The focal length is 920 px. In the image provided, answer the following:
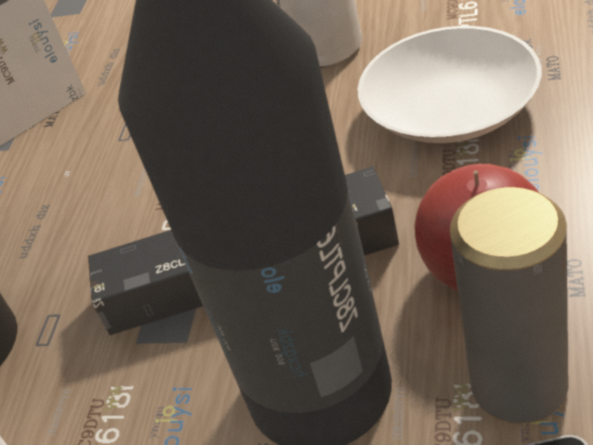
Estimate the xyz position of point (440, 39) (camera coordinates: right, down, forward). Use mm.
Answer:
(115, -146, 735)

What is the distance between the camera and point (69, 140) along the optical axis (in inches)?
31.01

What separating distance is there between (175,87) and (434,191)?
23.6 centimetres

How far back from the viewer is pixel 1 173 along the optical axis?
2.542 feet

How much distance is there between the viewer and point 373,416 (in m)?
0.52

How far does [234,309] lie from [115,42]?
0.52 meters

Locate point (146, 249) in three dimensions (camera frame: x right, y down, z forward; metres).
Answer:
(-0.101, 0.018, 0.615)

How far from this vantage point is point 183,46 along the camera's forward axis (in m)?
0.35

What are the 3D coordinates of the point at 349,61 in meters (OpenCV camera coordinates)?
(0.045, -0.137, 0.783)

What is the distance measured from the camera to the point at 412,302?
582 millimetres

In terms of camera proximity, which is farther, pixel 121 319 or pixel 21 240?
pixel 21 240

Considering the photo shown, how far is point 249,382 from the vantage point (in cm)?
48.9

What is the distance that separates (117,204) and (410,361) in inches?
11.07

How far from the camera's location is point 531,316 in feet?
1.44

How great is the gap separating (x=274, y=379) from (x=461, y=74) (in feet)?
1.16

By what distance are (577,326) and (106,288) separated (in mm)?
295

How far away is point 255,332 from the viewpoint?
44.7 cm

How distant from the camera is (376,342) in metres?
0.50

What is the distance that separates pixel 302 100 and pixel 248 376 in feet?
0.57
